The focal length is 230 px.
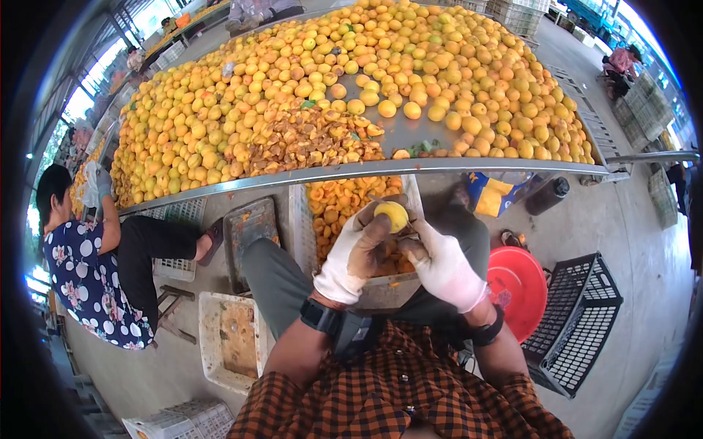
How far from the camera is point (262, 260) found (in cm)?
44.2

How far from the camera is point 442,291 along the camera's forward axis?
0.814 ft

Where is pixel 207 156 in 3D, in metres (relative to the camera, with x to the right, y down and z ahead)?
(-0.416, -0.167, 0.473)

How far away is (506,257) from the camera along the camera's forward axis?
790 mm

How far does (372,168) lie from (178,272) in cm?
103.6

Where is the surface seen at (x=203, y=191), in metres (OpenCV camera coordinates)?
(-0.407, -0.071, 0.461)

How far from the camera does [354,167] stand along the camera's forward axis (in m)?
0.431

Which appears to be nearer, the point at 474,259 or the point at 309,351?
the point at 309,351

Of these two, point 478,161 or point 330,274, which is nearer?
point 330,274

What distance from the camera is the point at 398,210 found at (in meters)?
0.264

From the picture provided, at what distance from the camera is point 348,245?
0.883 feet

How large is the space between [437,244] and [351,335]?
0.154 meters

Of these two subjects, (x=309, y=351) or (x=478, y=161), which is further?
(x=478, y=161)

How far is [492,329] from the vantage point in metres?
0.235

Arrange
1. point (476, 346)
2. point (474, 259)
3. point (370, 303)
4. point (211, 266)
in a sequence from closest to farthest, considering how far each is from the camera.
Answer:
point (476, 346) < point (474, 259) < point (370, 303) < point (211, 266)

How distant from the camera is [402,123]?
538 millimetres

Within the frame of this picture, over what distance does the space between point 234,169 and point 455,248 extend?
0.499 metres

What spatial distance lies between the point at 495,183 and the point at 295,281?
2.321 ft

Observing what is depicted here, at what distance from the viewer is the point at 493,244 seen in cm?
84.2

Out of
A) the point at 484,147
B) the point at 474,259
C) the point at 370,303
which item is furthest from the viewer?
the point at 370,303

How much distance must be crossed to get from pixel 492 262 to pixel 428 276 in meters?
0.721

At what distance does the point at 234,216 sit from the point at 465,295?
1044 millimetres

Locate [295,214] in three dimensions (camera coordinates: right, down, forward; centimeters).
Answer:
(-19.9, -1.5, 62.9)
